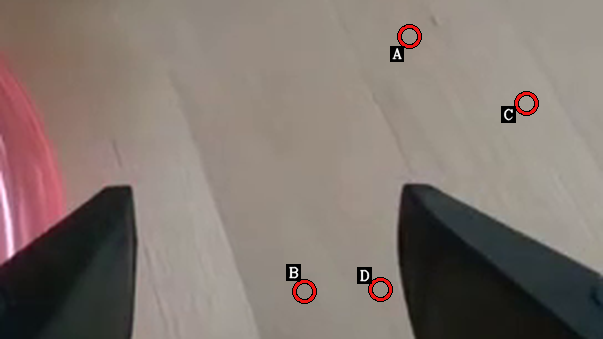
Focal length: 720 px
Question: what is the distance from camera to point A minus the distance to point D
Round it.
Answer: Approximately 3cm

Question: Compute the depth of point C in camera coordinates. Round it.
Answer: Approximately 19cm

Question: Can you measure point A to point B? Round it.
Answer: Approximately 7cm

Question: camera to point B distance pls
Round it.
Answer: Approximately 15cm

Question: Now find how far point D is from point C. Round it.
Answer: Approximately 6cm

